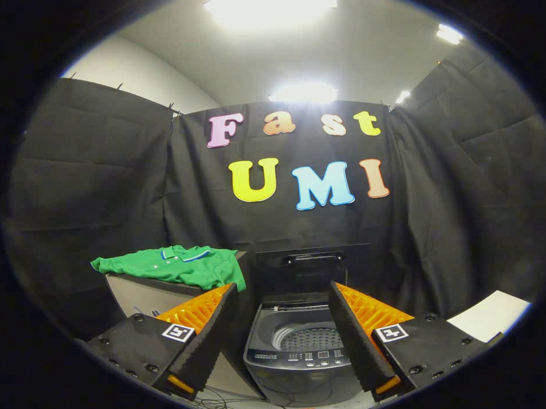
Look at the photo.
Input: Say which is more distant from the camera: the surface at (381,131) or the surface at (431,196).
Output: The surface at (381,131).
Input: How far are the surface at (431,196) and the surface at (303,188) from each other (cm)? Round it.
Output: 81 cm.
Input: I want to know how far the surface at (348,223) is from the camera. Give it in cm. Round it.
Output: 108 cm.
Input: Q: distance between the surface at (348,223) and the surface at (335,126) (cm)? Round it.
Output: 78 cm.
